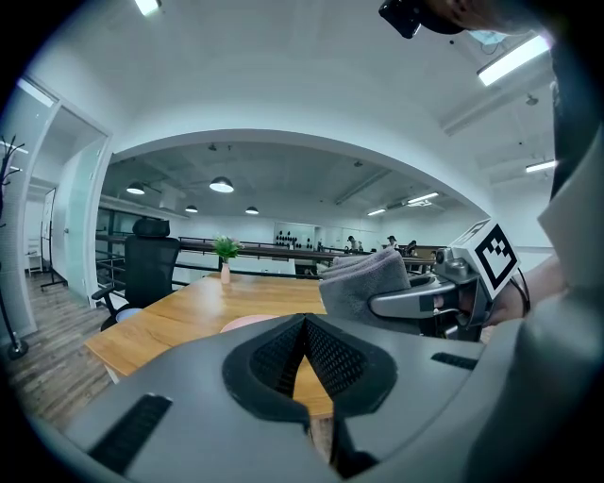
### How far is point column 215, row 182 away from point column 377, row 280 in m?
3.38

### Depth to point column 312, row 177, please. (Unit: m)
4.07

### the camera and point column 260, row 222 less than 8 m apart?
Yes

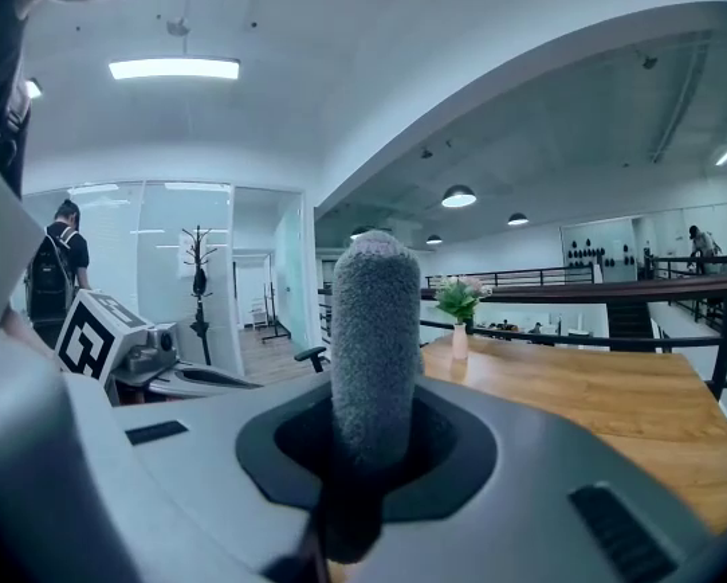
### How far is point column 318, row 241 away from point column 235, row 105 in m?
3.60

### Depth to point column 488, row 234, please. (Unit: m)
5.06

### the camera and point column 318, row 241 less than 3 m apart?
No

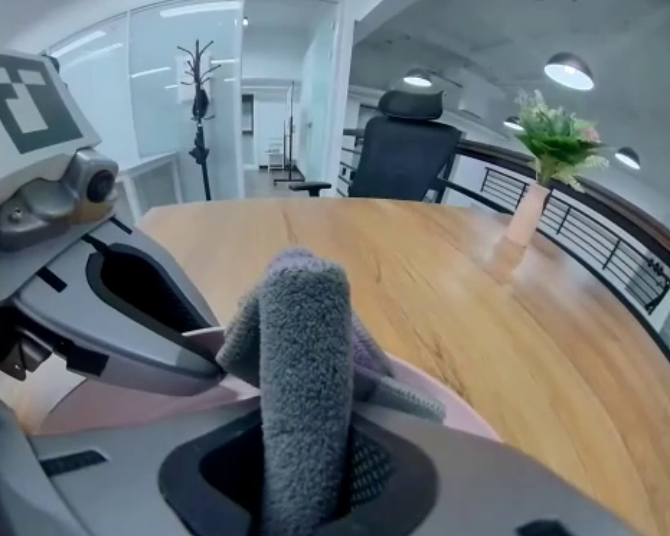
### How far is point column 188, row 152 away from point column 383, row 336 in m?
2.67

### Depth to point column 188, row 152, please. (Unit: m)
1.88

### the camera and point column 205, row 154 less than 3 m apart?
Yes

